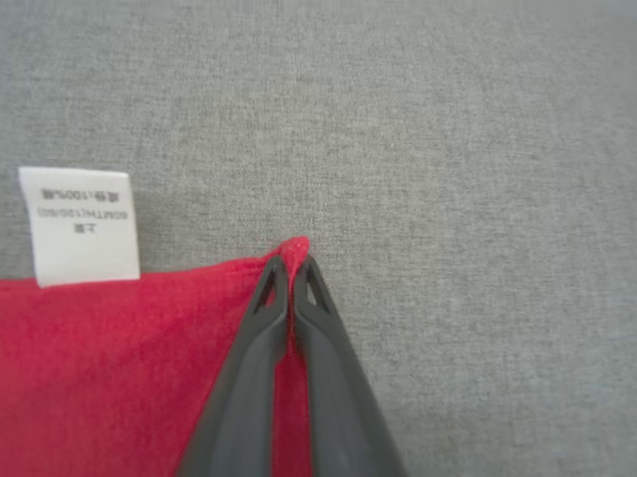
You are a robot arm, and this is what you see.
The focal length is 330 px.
Estimate the camera's range to the garment at column 52, row 371. Use centimetres. A rough figure will do.
8 centimetres
What's the distance to point column 521, row 263 from the camera position in centimetres? A rough figure will do.
13 centimetres
What's the depth to point column 596, row 175 in centimetres? A rough figure will do.
15 centimetres
How far is point column 596, row 175 to the garment at column 52, row 371 in centimetres? A rough figure will do.
21 centimetres
How far back from the lens is point column 506, row 127 in centimetres? A rough figure will do.
14 centimetres
